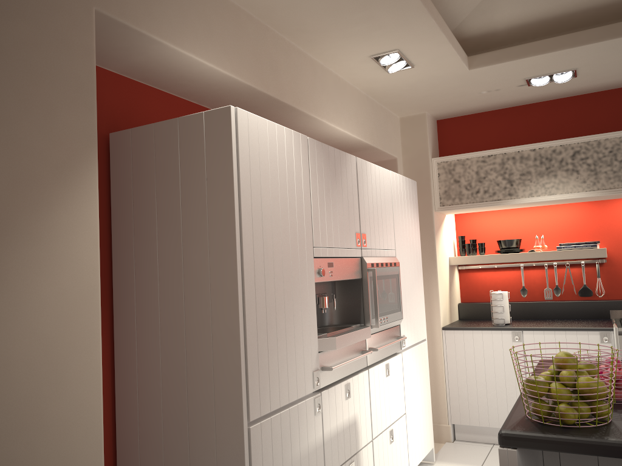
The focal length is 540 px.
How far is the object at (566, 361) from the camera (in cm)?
187.5
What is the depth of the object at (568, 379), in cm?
181.7
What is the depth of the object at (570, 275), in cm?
511.3
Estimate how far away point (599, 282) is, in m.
4.955
